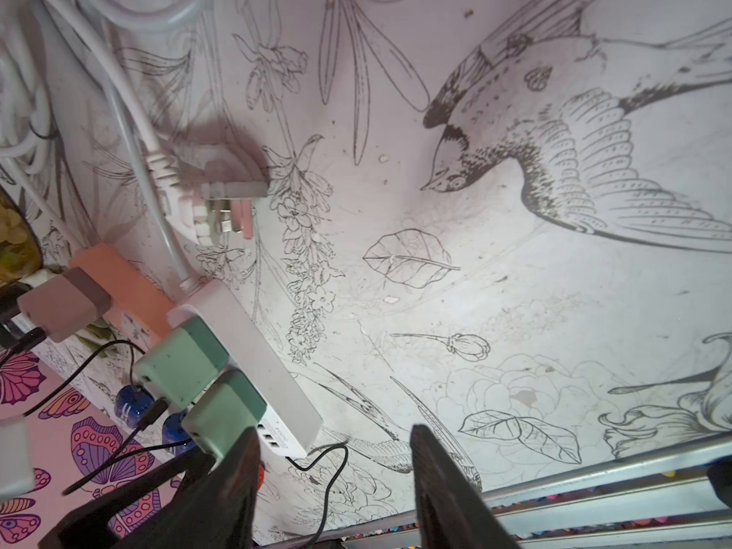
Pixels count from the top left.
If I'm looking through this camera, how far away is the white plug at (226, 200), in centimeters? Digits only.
15.4

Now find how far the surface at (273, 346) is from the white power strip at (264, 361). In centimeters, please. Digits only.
1.3

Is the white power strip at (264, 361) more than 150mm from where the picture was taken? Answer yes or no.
Yes.

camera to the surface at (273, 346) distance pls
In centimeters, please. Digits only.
25.2

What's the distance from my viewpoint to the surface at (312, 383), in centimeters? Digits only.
25.7

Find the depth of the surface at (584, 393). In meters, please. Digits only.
0.173

